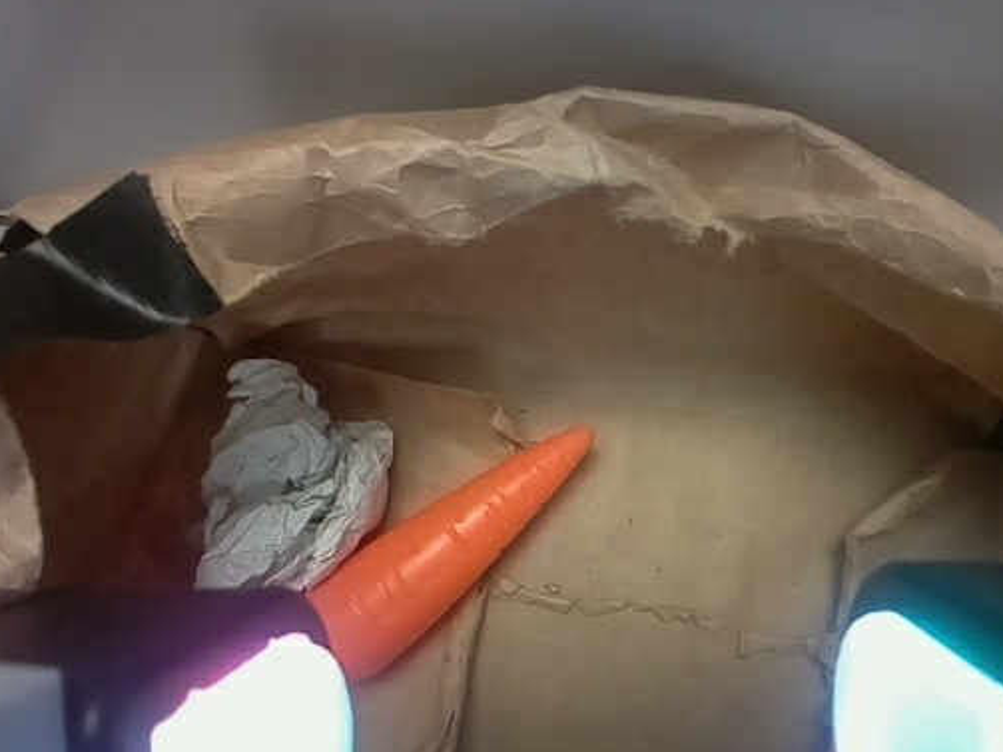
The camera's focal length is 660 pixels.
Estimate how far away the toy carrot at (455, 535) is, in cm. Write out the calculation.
Real size ~ 2.4 cm
Edge pixels: (432, 505), (485, 572)
Size in pixels = sqrt((485 - 432)**2 + (572 - 505)**2) = 85 px
Depth = focal length * real size / size in pixels = 660 * 2.4 / 85 = 18.6 cm
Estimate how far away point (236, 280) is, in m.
0.106
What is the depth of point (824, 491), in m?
0.191
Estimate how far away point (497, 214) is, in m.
0.108
